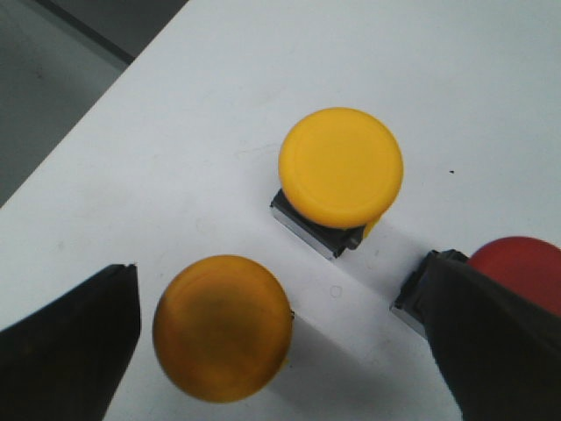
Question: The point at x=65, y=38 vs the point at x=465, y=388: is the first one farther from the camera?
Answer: yes

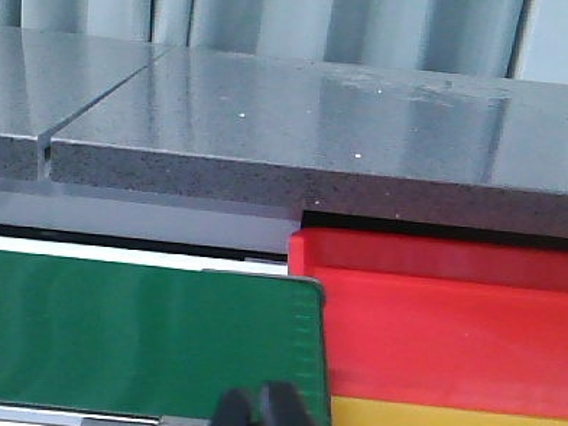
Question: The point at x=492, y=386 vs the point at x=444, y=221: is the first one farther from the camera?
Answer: no

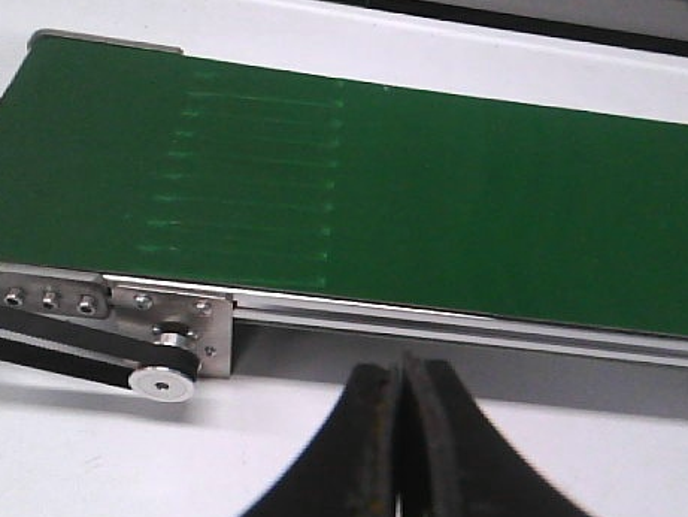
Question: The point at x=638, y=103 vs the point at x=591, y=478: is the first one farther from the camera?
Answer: yes

